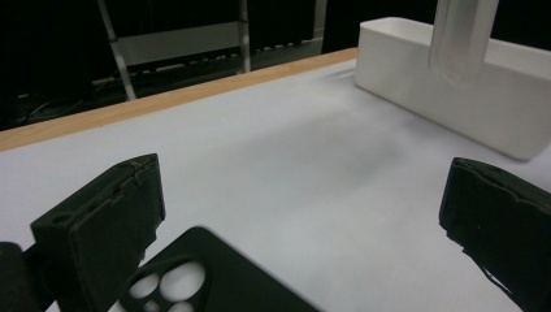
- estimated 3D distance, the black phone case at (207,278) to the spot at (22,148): 28.6 cm.
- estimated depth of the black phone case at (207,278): 19.3 cm.
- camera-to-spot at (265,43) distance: 239.2 cm.
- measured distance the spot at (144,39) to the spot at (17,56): 62.3 cm.
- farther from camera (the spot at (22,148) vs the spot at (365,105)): The spot at (365,105).
